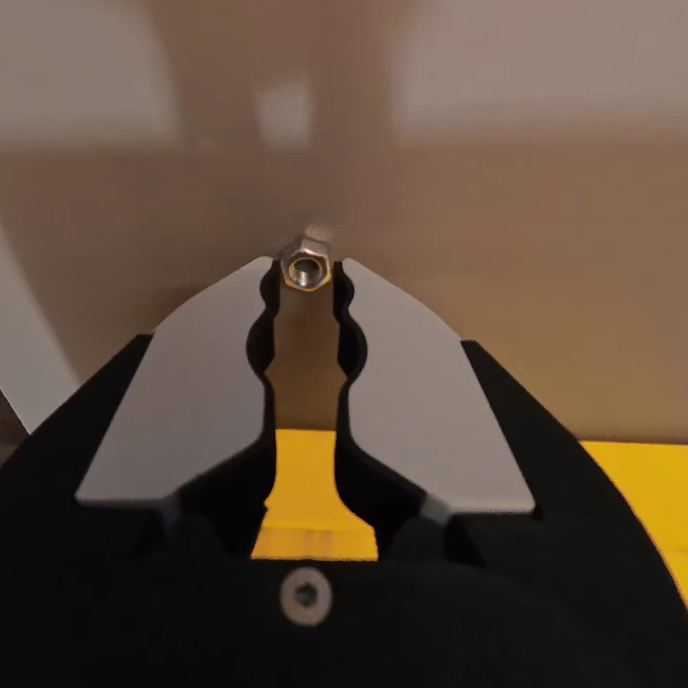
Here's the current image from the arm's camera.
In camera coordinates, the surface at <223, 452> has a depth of 2.8 inches.
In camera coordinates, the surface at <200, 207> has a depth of 5.6 inches.
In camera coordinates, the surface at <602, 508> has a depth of 2.8 inches.
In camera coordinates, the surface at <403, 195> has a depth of 5.6 inches.
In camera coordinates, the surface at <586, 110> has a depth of 4.9 inches.
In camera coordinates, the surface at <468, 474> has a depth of 2.9 inches.
